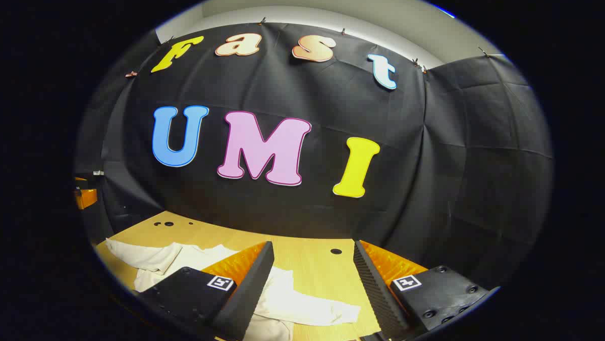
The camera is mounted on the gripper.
**Please tell me the depth of the surface at <205, 252> as seen from the camera. Tell me briefly.**
Estimated at 18.6 in.

**I need to know if the surface at <318, 275> is closer than 30 in to the camera.**
yes

**camera to the surface at <319, 130> distance pls
Tell me briefly.**
Around 27.4 in.

